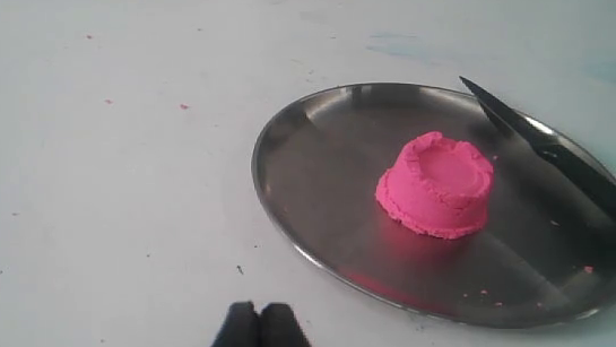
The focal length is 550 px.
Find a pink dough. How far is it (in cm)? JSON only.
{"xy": [437, 184], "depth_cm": 35.1}
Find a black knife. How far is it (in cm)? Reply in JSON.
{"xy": [544, 152], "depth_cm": 41.7}
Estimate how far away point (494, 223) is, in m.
0.371
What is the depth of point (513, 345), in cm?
29.4
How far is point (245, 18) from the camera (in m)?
0.643
